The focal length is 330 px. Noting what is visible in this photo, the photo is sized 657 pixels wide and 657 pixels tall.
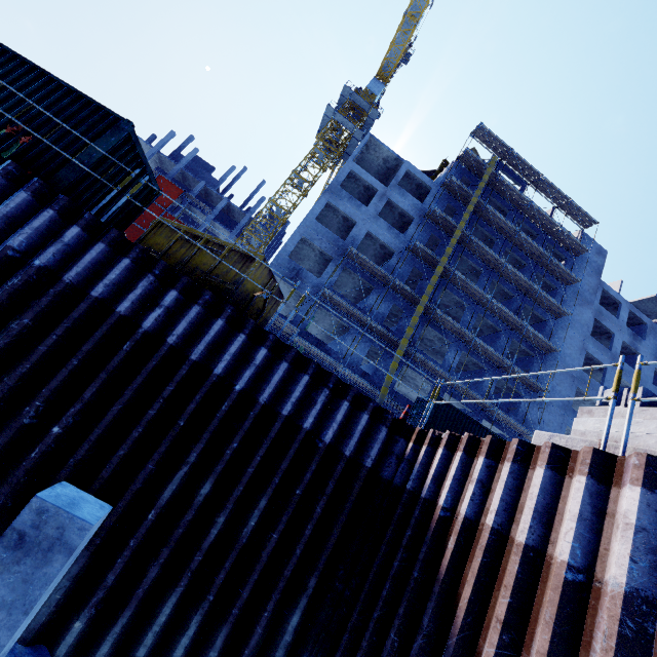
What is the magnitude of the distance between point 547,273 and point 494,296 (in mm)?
5587

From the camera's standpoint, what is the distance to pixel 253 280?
25.5ft

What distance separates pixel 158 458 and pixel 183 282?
10.3 ft

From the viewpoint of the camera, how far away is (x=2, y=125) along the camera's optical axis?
7.08 meters

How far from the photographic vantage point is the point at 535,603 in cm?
344

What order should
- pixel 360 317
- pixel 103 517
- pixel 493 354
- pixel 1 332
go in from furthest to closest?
pixel 493 354, pixel 360 317, pixel 1 332, pixel 103 517

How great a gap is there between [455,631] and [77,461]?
5.79 metres

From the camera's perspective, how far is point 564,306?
32062 millimetres

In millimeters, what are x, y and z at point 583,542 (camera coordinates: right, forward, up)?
(2569, 3309, -2156)

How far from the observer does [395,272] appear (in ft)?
88.3

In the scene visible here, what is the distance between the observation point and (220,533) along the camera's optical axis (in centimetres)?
563

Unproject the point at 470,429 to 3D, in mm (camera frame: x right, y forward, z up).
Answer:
(8616, 19906, -6127)

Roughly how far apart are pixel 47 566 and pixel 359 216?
2711 centimetres

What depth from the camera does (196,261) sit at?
8.12 metres

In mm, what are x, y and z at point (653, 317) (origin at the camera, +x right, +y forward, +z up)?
(39223, 39656, 1301)

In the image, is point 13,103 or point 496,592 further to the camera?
point 13,103

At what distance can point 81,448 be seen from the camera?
17.2 ft

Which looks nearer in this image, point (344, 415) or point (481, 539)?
point (481, 539)

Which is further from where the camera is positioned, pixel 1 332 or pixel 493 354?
pixel 493 354

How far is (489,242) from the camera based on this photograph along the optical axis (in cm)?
3259

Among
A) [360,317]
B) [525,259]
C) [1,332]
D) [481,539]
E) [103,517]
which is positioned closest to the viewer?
[103,517]

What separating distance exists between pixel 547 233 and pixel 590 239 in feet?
21.9

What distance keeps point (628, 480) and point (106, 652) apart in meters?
7.19
